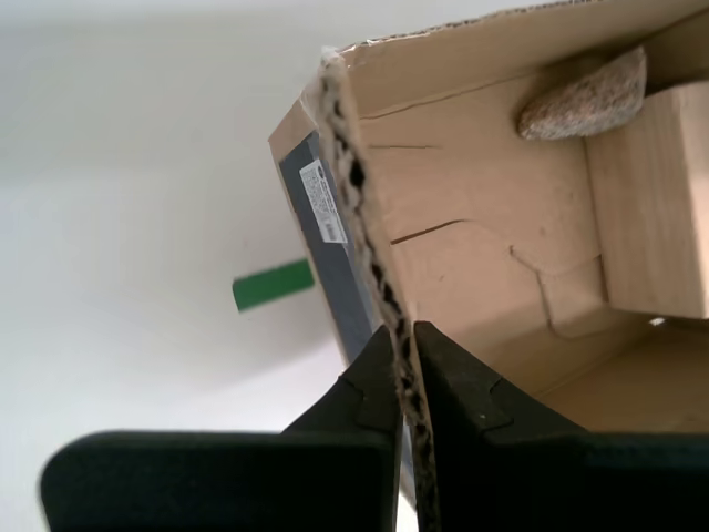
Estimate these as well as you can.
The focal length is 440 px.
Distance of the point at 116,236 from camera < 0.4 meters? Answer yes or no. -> yes
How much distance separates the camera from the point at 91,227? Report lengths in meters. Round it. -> 0.19
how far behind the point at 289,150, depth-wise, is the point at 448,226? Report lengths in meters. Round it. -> 0.06
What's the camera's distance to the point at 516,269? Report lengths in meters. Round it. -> 0.26
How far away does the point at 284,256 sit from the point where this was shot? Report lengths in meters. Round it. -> 0.22
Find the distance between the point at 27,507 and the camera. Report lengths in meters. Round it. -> 0.18
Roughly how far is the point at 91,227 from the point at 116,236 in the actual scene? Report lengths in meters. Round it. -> 0.01
